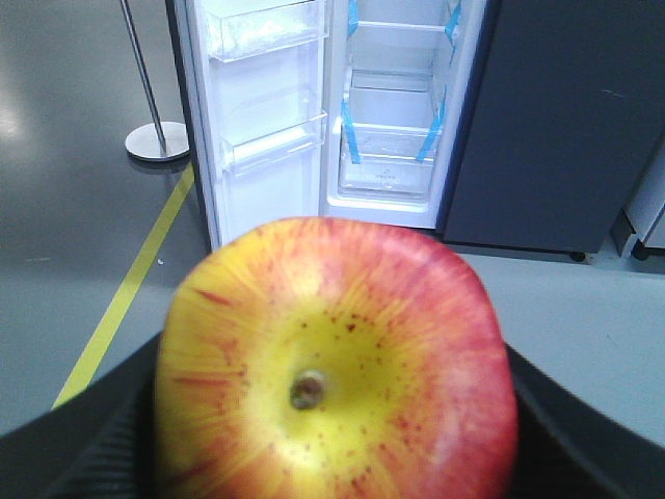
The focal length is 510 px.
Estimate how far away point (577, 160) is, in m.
1.398
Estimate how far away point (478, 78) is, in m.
1.309
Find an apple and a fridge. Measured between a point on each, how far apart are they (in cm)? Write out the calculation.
Apple: at (334, 361), depth ≈ 8.8 cm
Fridge: at (324, 104), depth ≈ 133.6 cm
Gap across the image ≈ 36.1 cm
Depth gap = 133.6 - 8.8 = 124.8 cm
Straight-line distance = √(gap across the image² + depth gap²) = √(36.1² + 124.8²) = 129.9 cm
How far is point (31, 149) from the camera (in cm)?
204.9
